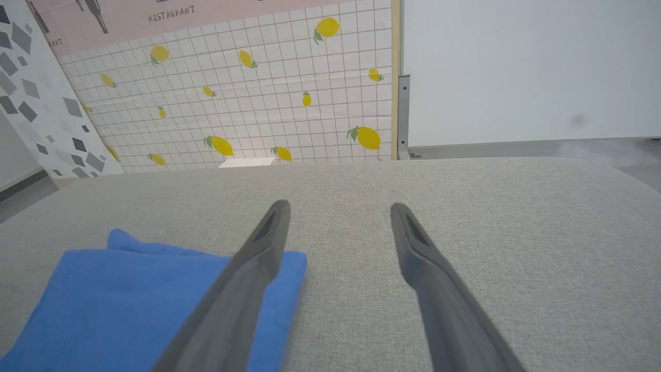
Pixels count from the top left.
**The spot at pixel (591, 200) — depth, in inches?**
11.2 inches

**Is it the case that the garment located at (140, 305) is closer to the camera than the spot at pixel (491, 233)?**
yep

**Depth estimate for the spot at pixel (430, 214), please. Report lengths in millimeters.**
291 millimeters

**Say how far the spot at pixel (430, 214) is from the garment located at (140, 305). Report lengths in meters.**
0.294 meters

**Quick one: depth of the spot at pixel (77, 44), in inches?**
34.8 inches

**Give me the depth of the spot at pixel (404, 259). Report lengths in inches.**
3.5 inches

